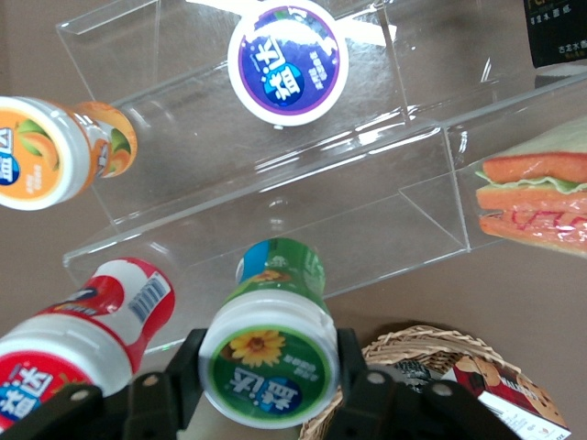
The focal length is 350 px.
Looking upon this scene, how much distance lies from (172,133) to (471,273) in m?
0.333

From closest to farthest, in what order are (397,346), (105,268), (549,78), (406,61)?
(105,268), (549,78), (406,61), (397,346)

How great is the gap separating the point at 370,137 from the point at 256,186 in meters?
0.169

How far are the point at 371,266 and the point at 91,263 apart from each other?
16.8 cm

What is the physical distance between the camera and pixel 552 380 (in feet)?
1.344

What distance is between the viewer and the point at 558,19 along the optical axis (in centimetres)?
19.9

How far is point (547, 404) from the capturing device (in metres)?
0.287

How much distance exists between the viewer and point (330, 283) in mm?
219

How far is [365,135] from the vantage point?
0.331 m

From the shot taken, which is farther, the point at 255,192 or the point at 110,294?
the point at 255,192

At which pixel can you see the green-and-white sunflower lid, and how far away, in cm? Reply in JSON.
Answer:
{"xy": [270, 362], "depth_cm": 12.9}

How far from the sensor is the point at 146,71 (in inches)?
12.47

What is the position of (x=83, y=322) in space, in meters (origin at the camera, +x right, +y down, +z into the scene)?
(-0.089, 0.042, 0.145)

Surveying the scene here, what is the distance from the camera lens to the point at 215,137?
332 mm

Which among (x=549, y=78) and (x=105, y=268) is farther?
(x=549, y=78)

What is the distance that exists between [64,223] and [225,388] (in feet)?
1.030

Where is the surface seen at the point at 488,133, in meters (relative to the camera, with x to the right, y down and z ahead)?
(0.103, -0.047, 0.190)

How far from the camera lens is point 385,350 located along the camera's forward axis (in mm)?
356
